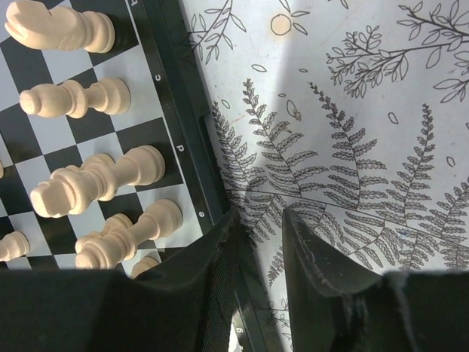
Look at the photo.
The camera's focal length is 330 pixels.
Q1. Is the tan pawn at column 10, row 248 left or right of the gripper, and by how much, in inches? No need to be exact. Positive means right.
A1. -7

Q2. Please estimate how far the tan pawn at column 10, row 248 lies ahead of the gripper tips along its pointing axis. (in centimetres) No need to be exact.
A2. 2

